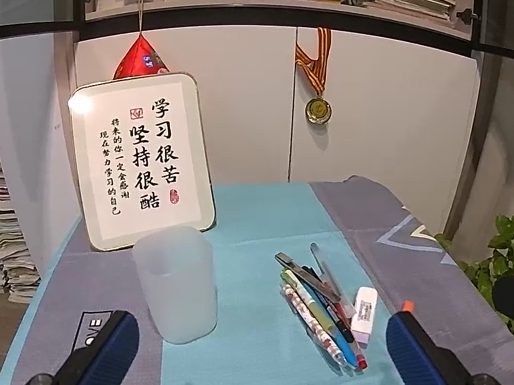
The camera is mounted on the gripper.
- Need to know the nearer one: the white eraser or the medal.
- The white eraser.
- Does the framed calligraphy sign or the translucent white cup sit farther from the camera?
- The framed calligraphy sign.
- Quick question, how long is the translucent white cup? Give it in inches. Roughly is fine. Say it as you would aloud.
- Five inches.
